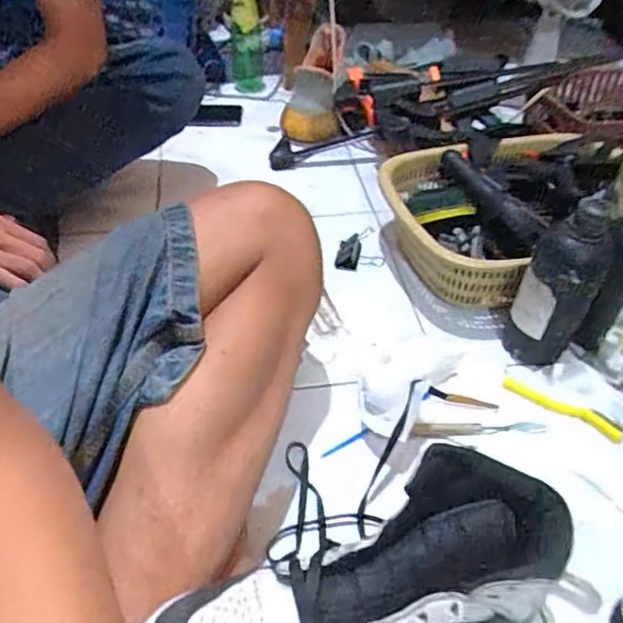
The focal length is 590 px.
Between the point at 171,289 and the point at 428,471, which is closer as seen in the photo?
the point at 428,471

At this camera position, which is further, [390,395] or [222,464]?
[390,395]

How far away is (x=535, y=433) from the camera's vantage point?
550 millimetres

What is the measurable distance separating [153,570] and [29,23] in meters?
0.666

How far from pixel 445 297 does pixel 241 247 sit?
308 millimetres

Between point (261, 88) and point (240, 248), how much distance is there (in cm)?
77.6

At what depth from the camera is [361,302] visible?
696mm

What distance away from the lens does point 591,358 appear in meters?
0.605

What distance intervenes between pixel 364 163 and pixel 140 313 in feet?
1.992

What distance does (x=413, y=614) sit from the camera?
326mm

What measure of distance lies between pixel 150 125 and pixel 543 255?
516mm

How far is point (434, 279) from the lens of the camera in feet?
2.227

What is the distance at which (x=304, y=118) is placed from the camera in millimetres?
959

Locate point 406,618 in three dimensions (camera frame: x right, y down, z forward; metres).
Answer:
(0.053, 0.170, 0.326)

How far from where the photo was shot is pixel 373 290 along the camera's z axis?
70.9cm

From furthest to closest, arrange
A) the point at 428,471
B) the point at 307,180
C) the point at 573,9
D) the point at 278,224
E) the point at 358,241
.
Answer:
the point at 573,9 > the point at 307,180 > the point at 358,241 > the point at 278,224 > the point at 428,471

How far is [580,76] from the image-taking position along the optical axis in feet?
3.217

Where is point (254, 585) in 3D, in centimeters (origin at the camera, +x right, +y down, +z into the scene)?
(-3.4, 16.4, 35.1)

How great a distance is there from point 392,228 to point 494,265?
0.754 ft

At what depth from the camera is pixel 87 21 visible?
2.228 feet

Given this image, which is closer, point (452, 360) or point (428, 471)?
point (428, 471)

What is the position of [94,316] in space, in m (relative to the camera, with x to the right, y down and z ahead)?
(-0.147, 0.003, 0.399)

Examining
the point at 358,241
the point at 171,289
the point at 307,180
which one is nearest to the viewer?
the point at 171,289
